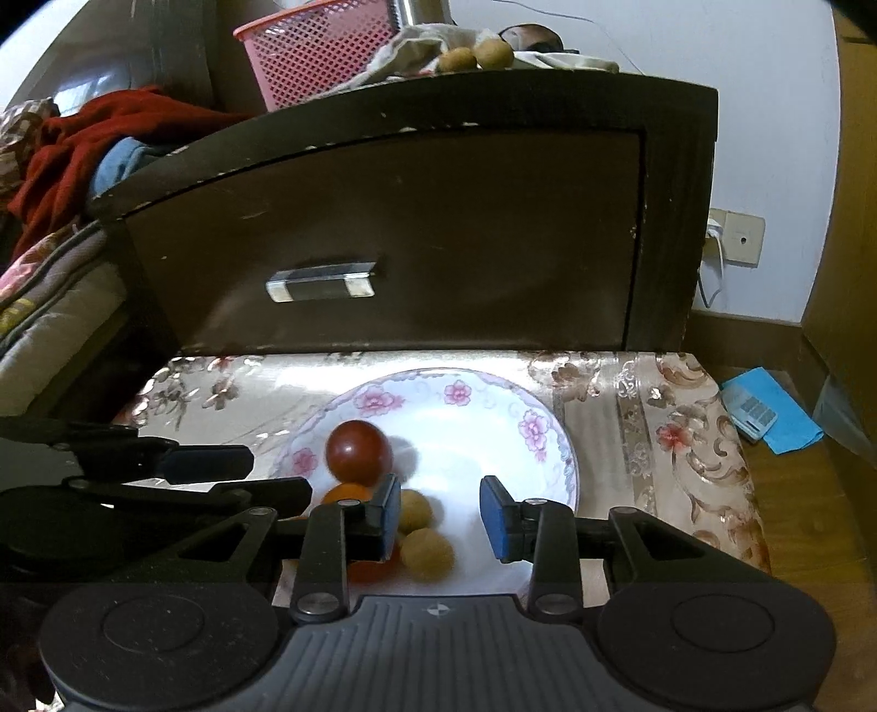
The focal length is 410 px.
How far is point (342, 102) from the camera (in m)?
0.20
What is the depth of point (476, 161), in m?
0.21
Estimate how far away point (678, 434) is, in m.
0.23
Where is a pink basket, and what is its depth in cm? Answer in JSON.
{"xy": [312, 48], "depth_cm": 32.3}
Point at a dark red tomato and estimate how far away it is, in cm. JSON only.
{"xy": [357, 448], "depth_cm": 22.0}
